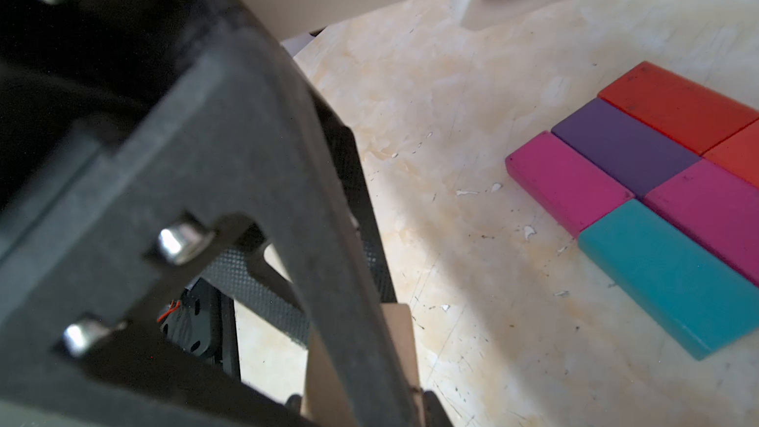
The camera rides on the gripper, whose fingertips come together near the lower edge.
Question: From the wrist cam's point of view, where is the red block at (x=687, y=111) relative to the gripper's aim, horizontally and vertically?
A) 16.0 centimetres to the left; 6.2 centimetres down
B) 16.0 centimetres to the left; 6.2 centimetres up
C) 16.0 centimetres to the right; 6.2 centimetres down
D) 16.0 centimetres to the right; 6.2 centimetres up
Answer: D)

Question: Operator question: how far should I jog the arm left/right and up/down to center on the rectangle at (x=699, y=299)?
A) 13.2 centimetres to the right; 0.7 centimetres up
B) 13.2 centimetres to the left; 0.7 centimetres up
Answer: A)

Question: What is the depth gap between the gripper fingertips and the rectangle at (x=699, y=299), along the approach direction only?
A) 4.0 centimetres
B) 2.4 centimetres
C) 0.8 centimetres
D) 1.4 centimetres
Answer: A)

